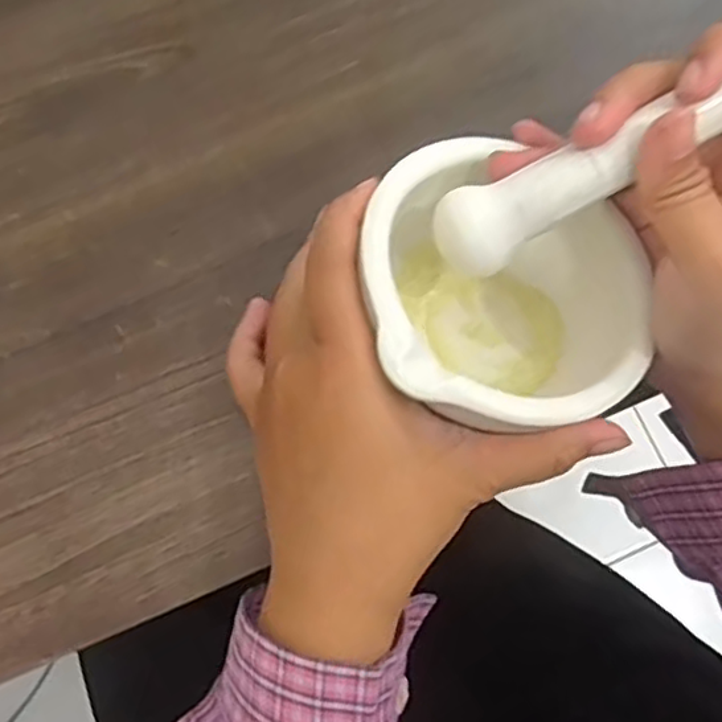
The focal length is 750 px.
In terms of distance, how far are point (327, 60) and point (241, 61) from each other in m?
0.04

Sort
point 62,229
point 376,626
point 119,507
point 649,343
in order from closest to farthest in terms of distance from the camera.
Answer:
point 376,626 < point 649,343 < point 119,507 < point 62,229

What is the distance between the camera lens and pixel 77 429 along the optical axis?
270mm

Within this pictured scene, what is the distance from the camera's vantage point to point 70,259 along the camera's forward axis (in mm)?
288

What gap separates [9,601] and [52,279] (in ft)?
0.38

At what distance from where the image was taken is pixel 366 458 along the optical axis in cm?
21.4

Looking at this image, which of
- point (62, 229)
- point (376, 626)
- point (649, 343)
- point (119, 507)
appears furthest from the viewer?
point (62, 229)

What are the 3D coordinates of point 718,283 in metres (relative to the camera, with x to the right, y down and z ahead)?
(0.097, -0.021, 0.203)

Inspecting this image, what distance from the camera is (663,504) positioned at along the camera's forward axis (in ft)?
0.93

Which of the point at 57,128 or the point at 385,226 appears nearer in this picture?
the point at 385,226

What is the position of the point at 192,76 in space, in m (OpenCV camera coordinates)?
(-0.069, -0.117, 0.308)

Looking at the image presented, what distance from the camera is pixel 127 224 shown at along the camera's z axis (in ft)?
0.96

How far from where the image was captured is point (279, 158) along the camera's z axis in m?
0.30

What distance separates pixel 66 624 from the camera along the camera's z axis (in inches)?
9.96

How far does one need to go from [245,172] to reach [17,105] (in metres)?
0.10

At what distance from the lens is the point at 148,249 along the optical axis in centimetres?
29.0

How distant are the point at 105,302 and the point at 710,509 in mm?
231

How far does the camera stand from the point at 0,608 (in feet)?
0.83

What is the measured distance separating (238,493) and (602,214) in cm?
15.8

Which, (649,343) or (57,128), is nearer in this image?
(649,343)

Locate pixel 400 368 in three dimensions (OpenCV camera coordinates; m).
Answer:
(0.011, 0.002, 0.213)

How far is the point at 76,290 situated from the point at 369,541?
0.15 metres

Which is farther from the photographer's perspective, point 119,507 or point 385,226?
point 119,507
